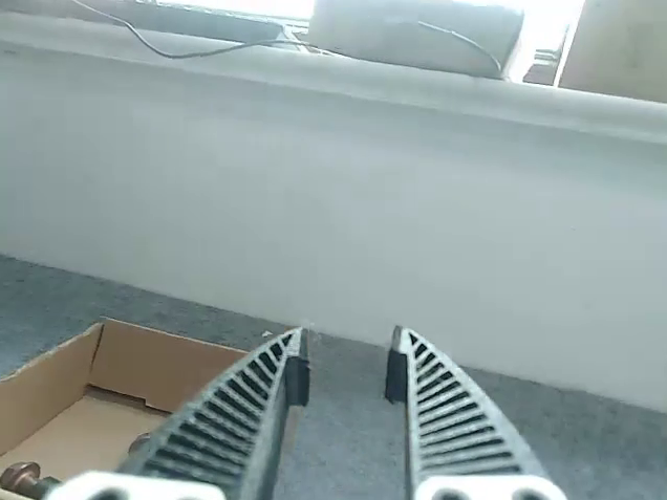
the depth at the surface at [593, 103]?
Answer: 0.353 m.
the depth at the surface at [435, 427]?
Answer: 0.088 m.
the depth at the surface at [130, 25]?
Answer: 0.435 m.
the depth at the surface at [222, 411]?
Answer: 0.094 m.
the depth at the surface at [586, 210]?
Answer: 0.399 m.
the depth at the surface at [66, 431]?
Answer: 0.313 m.
